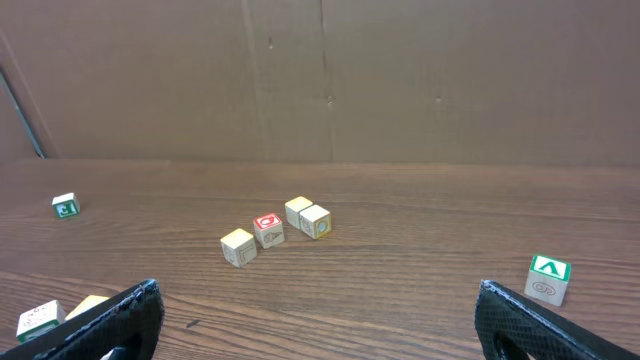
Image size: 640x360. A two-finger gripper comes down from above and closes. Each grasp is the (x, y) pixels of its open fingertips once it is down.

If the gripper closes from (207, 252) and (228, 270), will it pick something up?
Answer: No

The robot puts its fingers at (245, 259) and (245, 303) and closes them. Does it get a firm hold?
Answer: No

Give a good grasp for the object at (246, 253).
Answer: [[218, 246], [253, 269]]

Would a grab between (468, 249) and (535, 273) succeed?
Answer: No

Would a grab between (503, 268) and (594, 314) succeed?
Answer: Yes

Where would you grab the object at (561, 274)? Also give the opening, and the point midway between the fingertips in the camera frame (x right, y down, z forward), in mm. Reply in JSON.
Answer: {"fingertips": [[514, 277], [578, 298]], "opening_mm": 51, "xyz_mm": [216, 103, 304]}

